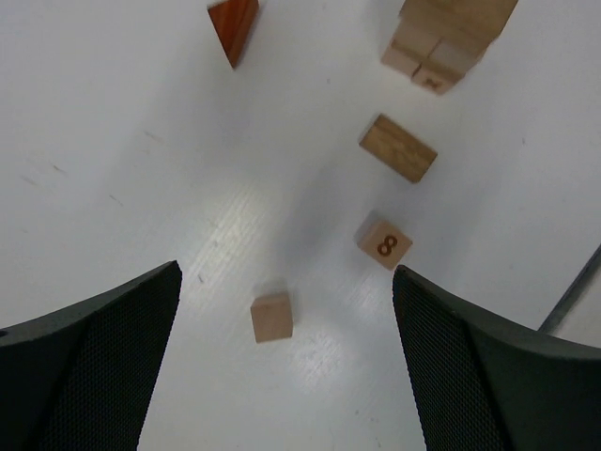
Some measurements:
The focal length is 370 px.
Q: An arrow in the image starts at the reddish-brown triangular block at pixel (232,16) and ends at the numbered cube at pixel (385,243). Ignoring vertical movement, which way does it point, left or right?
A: right
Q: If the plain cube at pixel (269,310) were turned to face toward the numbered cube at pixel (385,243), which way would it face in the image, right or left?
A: right
